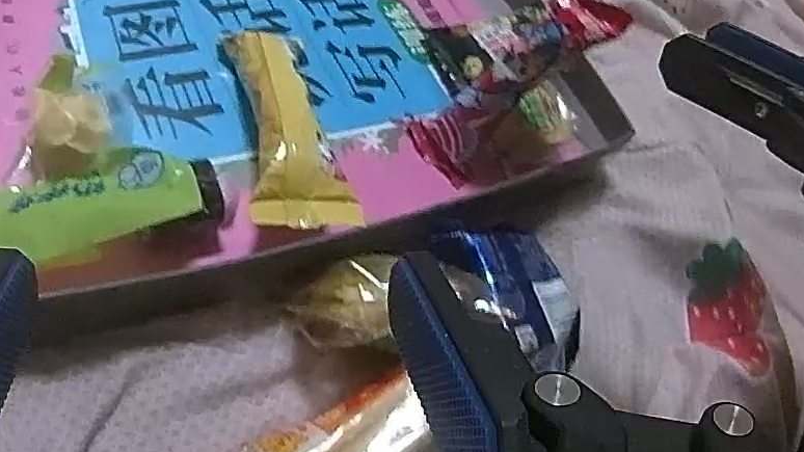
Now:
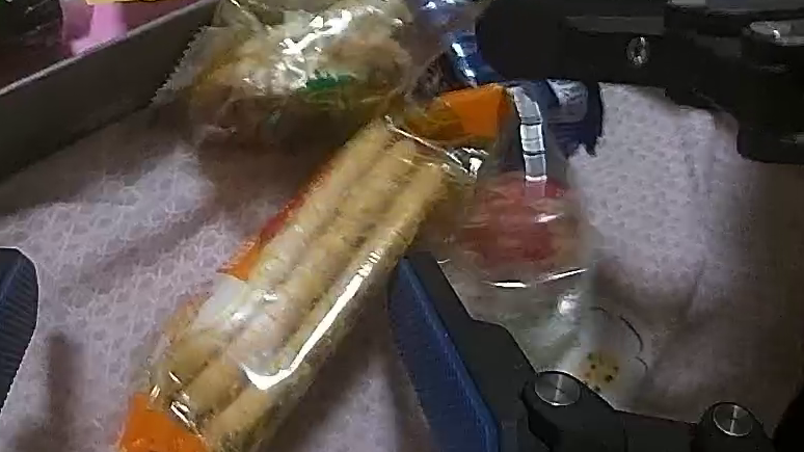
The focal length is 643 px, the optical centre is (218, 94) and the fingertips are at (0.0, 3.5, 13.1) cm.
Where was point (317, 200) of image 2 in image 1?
[390, 393]
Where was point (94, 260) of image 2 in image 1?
[213, 387]
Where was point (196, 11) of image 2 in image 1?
[318, 246]
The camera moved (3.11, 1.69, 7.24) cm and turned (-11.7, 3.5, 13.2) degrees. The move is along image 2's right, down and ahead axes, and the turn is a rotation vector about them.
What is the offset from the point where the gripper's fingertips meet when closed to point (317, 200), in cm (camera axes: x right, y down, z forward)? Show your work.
In image 1: (390, 393)
Lens distortion: too large to triangulate
Depth by eye: about 12.5 cm
Right of the camera = (x - centre x) * depth / focal length = (317 - 218) * 12.5 / 643 = 1.9 cm
Down from the camera = (y - centre y) * depth / focal length = (200 - 94) * 12.5 / 643 = 2.1 cm
Offset = (right, down, depth) - fingertips = (1.9, 2.1, 12.5) - (0.0, 3.5, 13.1) = (1.9, -1.4, -0.6) cm
Between the fingers? maybe
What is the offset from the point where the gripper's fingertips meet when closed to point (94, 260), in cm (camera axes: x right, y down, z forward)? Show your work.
In image 1: (213, 387)
Lens distortion: too large to triangulate
Depth by eye: about 14.2 cm
Right of the camera: about -2.9 cm
Down from the camera: about 3.8 cm
Offset = (right, down, depth) - fingertips = (-2.9, 3.8, 14.2) - (0.0, 3.5, 13.1) = (-2.9, 0.3, 1.1) cm
Between the fingers? maybe
